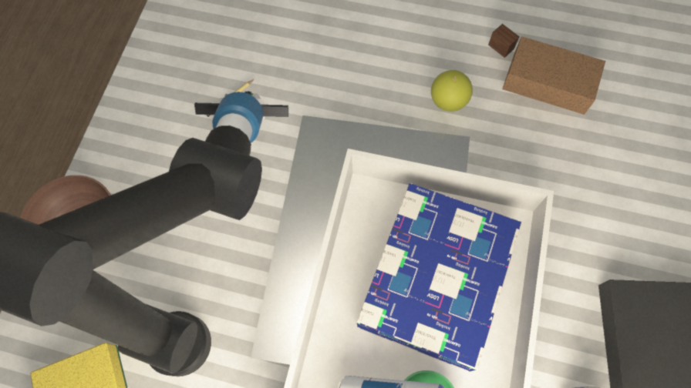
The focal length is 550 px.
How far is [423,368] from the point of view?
767 mm

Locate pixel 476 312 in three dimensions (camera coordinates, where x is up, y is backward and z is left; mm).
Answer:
(-158, -732, -174)

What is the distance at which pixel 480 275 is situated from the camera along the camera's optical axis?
2.459 ft

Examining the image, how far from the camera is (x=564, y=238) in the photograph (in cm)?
83.1

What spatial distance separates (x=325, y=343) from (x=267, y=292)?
0.115m

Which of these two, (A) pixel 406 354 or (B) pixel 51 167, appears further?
(B) pixel 51 167

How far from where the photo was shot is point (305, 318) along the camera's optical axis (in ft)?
2.382

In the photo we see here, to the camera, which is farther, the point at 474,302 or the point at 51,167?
the point at 51,167

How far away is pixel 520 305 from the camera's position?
79.2cm

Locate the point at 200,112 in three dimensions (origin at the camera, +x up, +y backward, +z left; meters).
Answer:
(0.103, -0.698, 0.185)

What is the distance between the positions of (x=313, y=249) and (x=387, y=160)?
177mm

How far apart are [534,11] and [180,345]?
31.57 inches

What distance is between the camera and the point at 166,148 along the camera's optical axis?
2.977 feet

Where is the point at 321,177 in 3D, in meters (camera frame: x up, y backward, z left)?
(0.026, -0.878, 0.039)

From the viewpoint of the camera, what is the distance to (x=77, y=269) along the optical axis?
421mm

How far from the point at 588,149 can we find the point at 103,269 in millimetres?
782

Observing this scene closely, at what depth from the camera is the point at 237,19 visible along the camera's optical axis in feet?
3.263

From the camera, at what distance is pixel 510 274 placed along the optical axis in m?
0.809

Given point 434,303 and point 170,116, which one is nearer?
point 434,303

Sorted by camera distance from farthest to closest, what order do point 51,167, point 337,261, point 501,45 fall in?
point 51,167, point 501,45, point 337,261

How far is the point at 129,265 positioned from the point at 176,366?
0.215 m

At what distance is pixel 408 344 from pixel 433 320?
50mm

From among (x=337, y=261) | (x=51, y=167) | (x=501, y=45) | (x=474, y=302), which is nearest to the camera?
(x=474, y=302)
